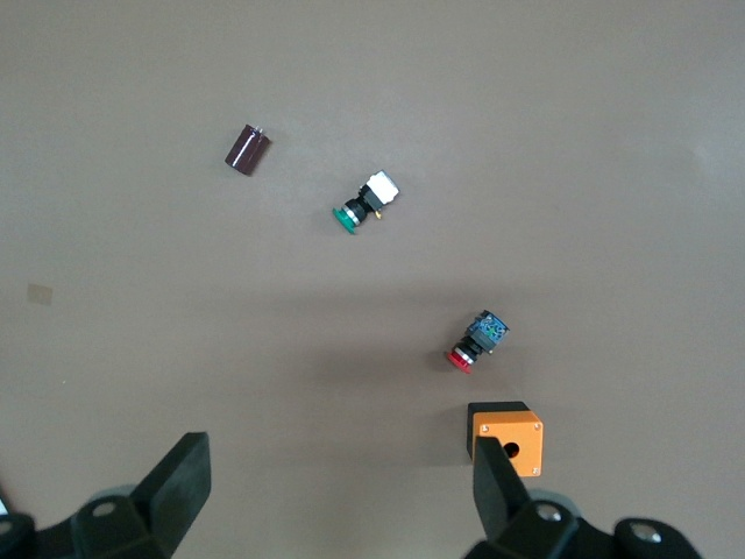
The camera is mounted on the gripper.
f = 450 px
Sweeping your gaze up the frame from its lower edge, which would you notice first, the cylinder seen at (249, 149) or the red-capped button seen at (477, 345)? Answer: the red-capped button
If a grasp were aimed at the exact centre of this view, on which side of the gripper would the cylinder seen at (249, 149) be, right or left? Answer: left
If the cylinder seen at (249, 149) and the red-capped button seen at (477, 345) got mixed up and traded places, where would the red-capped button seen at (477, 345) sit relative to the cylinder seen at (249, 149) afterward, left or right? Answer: left
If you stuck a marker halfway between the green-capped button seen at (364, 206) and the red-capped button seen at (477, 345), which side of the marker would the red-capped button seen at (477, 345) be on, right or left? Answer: right
